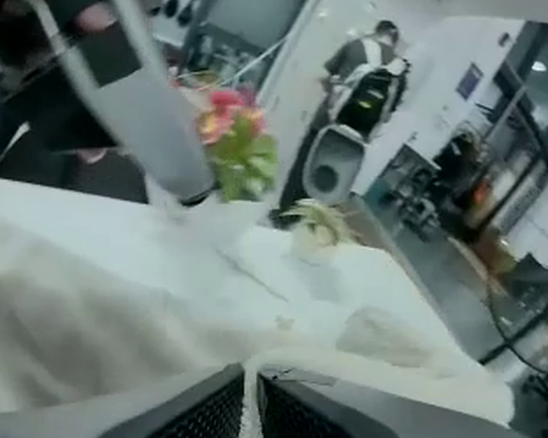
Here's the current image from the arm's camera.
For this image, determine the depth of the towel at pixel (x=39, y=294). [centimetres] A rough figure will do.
14

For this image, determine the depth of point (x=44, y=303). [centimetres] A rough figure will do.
14

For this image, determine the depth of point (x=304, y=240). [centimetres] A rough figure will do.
33

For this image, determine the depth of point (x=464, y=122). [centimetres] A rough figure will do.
320

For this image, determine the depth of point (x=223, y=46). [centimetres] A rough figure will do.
256

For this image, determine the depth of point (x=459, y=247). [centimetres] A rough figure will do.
401

